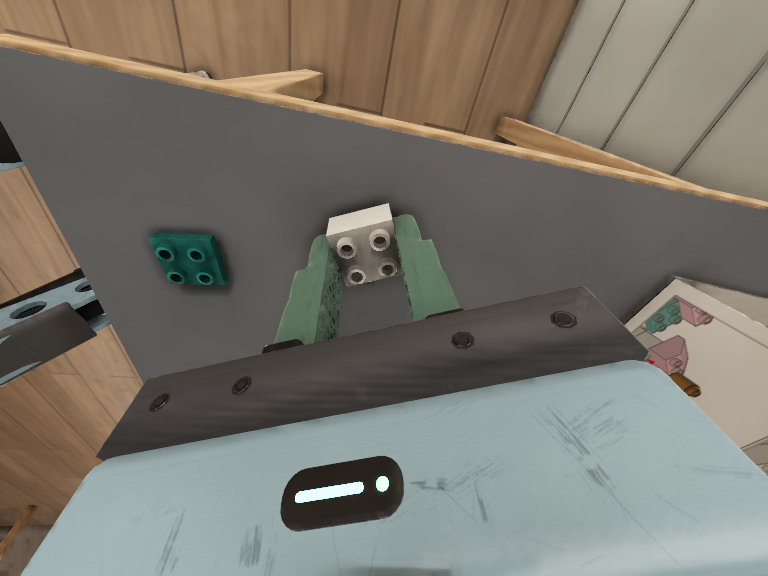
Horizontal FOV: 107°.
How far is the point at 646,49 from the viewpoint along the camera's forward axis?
1.598ft

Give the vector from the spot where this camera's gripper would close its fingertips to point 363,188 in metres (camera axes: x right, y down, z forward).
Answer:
(-0.002, -0.028, 0.000)

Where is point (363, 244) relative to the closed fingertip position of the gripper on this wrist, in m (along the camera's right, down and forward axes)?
(-0.001, 0.004, -0.014)

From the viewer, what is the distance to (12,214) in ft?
2.835

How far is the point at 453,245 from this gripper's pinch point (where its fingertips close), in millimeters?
58

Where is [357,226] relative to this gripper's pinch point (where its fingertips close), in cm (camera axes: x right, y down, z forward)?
(-0.3, -0.4, -1.9)

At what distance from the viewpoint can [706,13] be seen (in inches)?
16.04

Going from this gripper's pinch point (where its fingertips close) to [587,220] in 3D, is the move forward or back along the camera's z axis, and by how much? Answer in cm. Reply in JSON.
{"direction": "forward", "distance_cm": 2.2}

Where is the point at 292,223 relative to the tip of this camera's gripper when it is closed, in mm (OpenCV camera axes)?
(-43, -12, 10)

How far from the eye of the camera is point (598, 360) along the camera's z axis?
5.0cm

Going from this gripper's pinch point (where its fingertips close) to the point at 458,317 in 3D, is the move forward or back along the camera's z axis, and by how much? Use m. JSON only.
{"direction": "back", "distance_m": 0.085}

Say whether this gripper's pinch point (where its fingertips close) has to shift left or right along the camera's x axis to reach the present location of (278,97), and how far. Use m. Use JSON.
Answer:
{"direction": "left", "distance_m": 0.040}

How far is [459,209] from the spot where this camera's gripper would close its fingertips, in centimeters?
5.7

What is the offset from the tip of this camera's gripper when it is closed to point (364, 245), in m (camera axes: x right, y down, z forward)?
(0.000, 0.004, -0.014)

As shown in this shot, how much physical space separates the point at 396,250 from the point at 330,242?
1.26 inches

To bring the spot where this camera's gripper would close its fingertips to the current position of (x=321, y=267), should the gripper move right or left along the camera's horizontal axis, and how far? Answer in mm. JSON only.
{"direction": "left", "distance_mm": 18}

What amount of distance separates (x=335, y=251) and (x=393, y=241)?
0.093 feet

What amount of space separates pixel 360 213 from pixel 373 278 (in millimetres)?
34

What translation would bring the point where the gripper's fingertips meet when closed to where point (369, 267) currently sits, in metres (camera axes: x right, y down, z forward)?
(0.002, 0.014, -0.006)

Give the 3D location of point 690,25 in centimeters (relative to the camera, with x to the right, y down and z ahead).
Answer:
(45.9, -39.3, 42.6)
